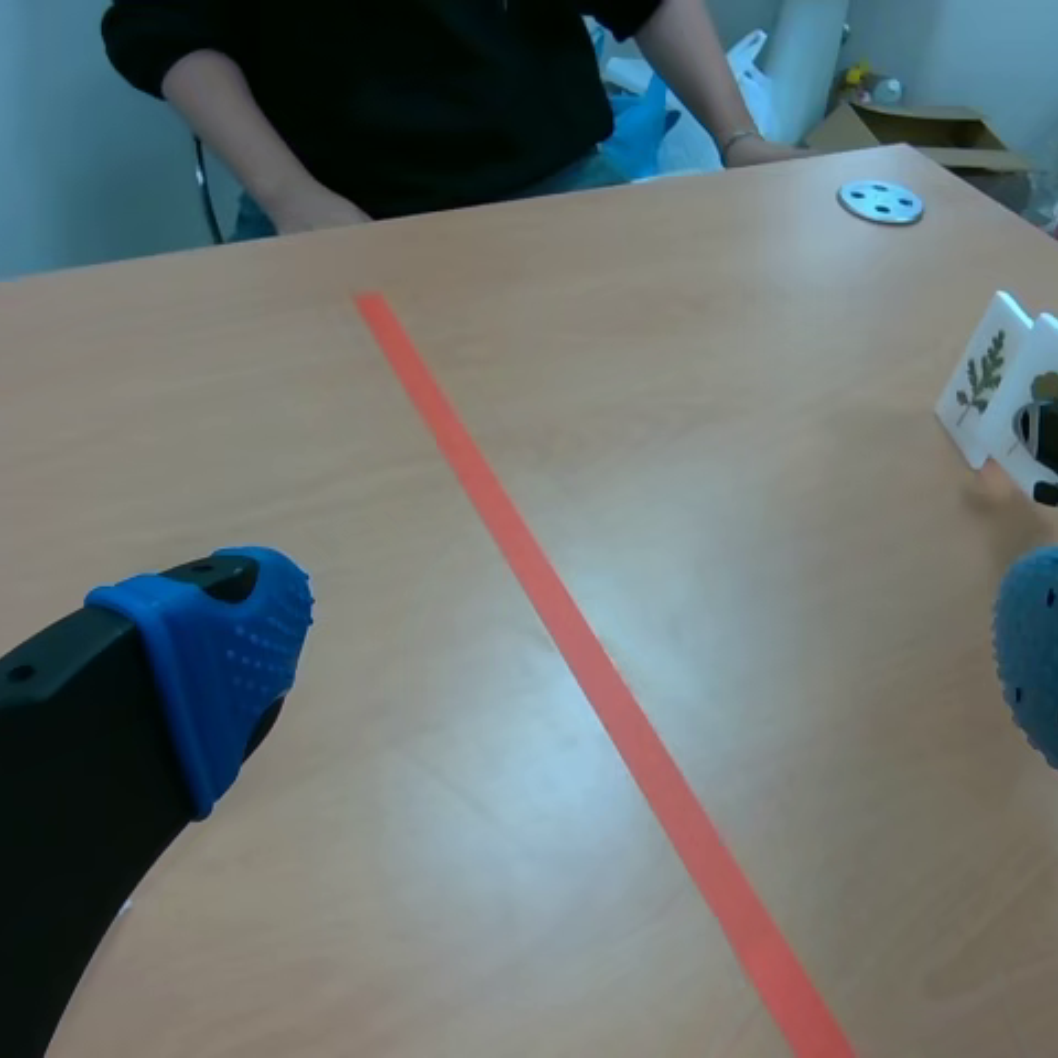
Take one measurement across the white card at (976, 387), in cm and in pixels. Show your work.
Physical size ≈ 9.2 cm
Opposite edges: (958, 443), (1009, 293)
Size in pixels = √((1009 − 958)² + (443 − 293)²) = 158 px
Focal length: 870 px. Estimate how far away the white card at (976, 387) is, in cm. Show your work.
Distance = focal length × physical size ÷ size in pixels = 870 × 9.2 ÷ 158 = 50.7 cm
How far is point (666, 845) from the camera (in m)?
0.351
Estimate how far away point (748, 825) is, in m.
0.359
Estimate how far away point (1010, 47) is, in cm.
213.0
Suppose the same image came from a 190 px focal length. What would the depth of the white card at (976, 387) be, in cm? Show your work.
Distance = focal length × physical size ÷ size in pixels = 190 × 9.2 ÷ 158 = 11.1 cm
